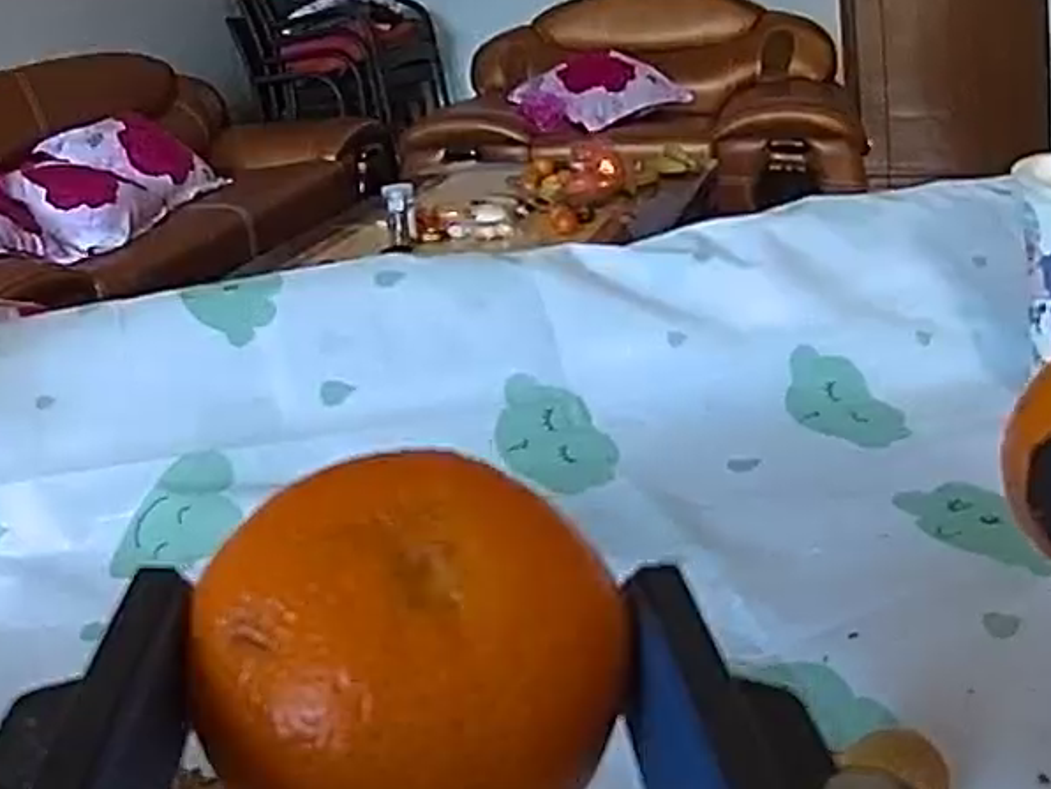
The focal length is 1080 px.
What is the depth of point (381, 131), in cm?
376.3
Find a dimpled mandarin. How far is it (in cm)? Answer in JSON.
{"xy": [411, 653], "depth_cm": 9.5}
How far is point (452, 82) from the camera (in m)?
4.498
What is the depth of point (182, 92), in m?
3.718
